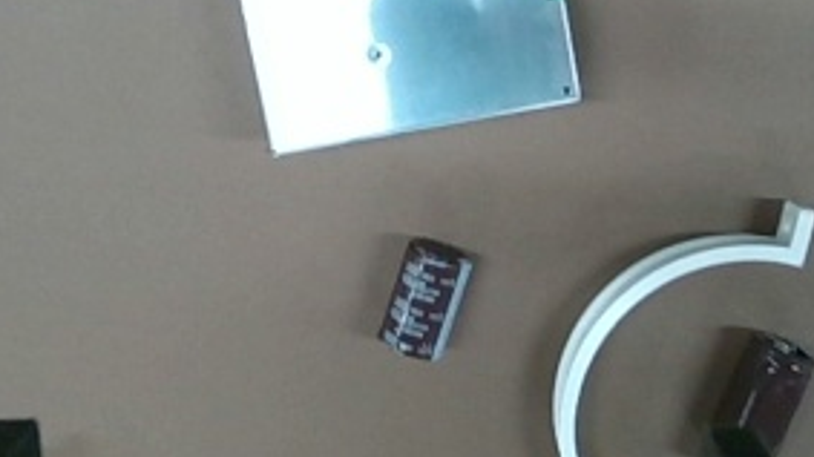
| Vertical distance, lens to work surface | 49.5 centimetres |
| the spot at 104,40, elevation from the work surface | 0.0 centimetres |
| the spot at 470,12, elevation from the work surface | 3.7 centimetres |
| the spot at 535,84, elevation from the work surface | 3.8 centimetres |
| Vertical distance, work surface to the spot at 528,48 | 3.8 centimetres |
